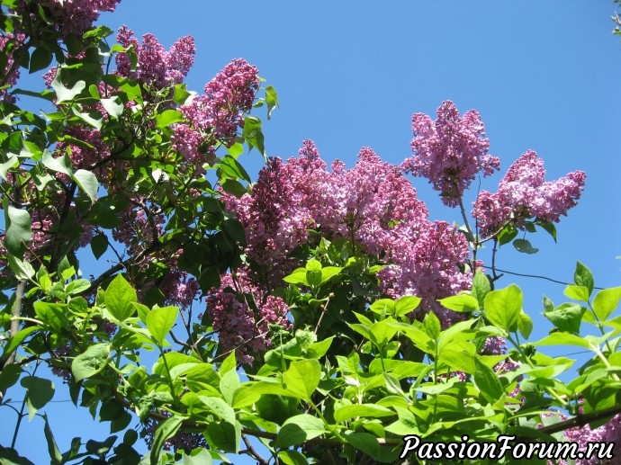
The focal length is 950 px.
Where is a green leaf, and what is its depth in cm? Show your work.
Location: (361, 412)
Opposite edges: (334, 414), (391, 410)
Size in pixels = sqrt((391 - 334)^2 + (414 - 410)^2) = 57 px
Real size ≈ 6.1 cm
Distance = focal length * real size / size in pixels = 950 * 6.1 / 57 = 101.7 cm
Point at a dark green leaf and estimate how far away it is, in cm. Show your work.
Location: (299, 430)
Opposite edges: (274, 442), (321, 421)
Size in pixels = sqrt((321 - 274)^2 + (442 - 421)^2) = 51 px
Real size ≈ 5.4 cm
Distance = focal length * real size / size in pixels = 950 * 5.4 / 51 = 100.6 cm
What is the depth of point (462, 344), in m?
1.059
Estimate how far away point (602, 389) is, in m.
0.972
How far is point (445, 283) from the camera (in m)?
1.451
